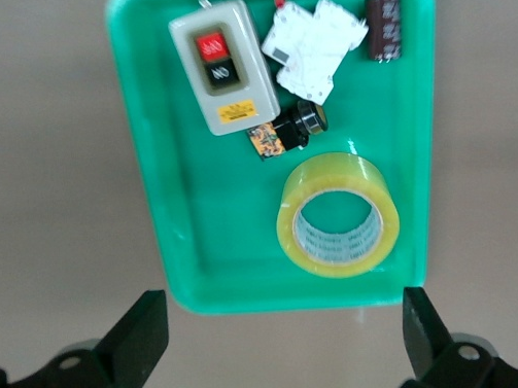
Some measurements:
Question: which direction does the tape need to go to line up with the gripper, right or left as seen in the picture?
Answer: Left.

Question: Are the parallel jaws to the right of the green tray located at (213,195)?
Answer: Yes.

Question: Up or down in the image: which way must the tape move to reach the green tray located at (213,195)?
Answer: Up.

